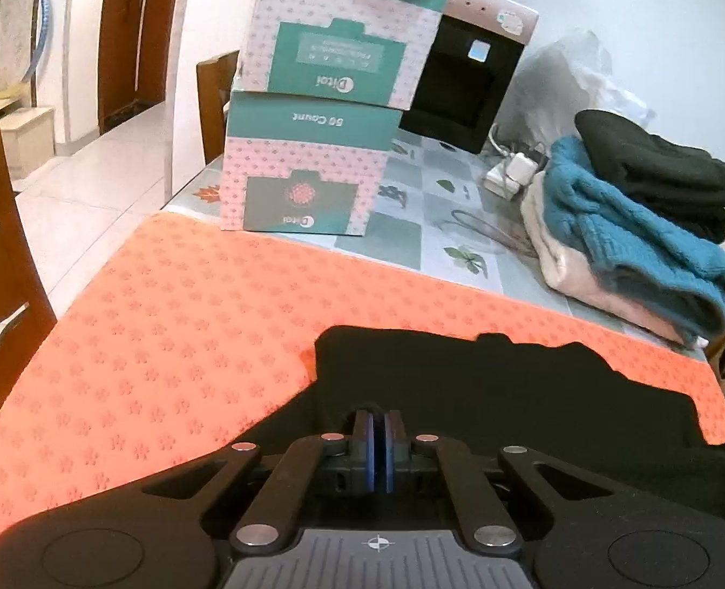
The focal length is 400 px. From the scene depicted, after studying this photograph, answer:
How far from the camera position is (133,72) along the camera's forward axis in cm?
254.0

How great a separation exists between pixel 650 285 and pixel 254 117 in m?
0.486

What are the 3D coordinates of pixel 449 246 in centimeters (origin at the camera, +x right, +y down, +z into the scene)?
(10.6, -5.9, 48.6)

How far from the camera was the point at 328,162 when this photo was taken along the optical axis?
37.8cm

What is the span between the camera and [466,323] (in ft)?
1.254

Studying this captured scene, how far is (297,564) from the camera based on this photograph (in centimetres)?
5.1

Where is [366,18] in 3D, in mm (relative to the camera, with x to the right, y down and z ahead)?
(1, -233, 283)

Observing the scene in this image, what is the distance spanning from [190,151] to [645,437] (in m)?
1.287

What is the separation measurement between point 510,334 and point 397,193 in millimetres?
270

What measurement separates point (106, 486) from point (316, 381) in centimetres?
15.9

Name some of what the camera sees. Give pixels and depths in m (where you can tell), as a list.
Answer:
- orange mat (168, 324): 0.294 m
- leaf-patterned tablecloth (438, 227): 0.514 m
- open-fronted black box (465, 81): 0.727 m
- multicoloured hoop (12, 27)

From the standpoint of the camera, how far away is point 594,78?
57.1 cm

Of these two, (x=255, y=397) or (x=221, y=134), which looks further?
(x=221, y=134)

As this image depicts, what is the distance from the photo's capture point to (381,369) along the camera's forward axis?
0.907 ft

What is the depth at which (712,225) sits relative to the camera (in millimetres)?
399

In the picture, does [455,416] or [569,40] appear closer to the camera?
[455,416]

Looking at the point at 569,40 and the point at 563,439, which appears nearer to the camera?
the point at 563,439

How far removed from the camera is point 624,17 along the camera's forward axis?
0.673 metres
